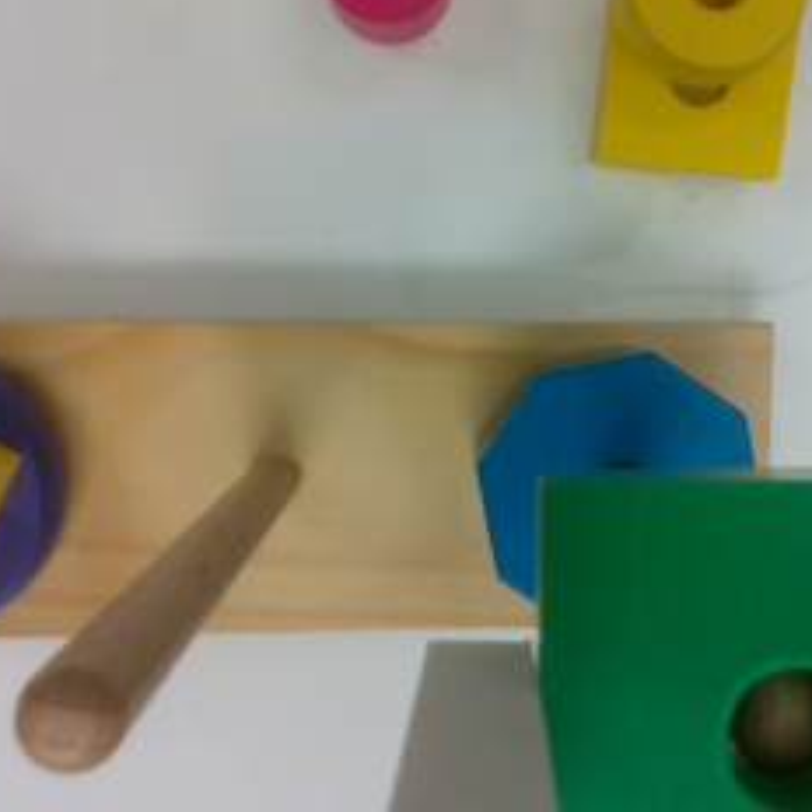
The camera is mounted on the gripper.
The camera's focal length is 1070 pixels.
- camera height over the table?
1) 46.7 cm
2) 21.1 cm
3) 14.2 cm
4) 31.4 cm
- 4)
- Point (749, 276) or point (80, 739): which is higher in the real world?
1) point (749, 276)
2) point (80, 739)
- 2)
